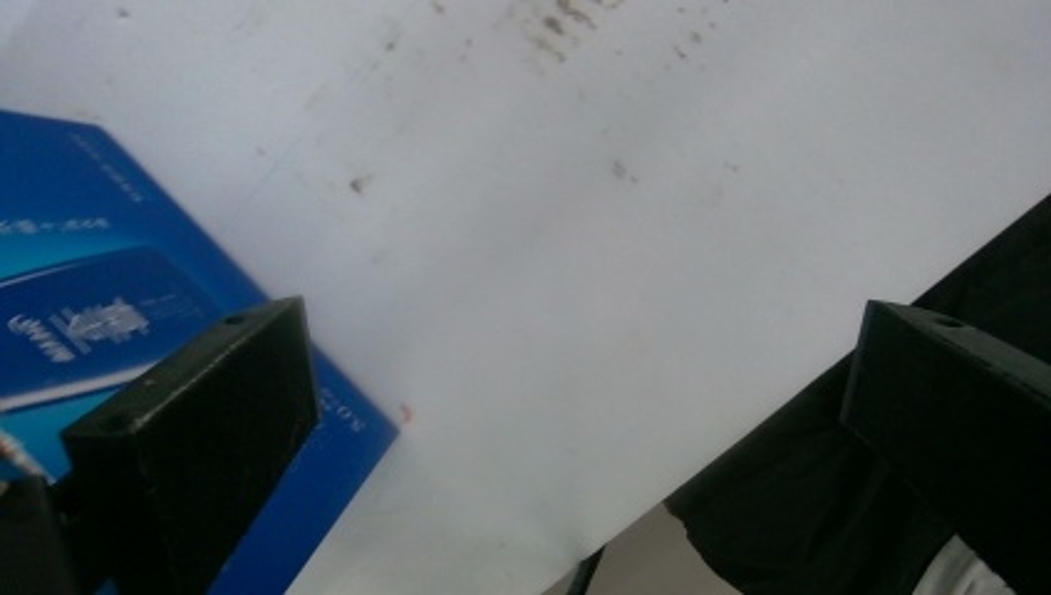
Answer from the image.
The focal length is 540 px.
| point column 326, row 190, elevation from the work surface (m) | 0.000 |
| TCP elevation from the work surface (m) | 0.188 |
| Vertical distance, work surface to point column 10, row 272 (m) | 0.122 |
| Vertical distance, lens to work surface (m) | 0.299 |
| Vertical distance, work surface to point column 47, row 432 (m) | 0.156 |
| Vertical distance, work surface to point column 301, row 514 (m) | 0.106 |
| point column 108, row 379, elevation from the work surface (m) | 0.127 |
